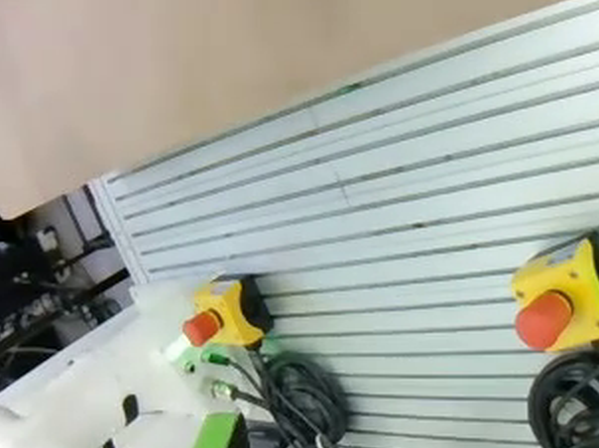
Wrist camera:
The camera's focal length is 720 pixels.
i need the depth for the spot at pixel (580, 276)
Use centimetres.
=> 54.1 centimetres
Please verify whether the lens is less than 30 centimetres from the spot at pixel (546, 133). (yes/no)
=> no
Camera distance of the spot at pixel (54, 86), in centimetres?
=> 78.9 centimetres
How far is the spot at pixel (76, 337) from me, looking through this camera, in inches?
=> 141.3 inches
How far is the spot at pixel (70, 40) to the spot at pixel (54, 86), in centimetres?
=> 7.8 centimetres
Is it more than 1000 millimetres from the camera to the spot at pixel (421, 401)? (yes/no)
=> no
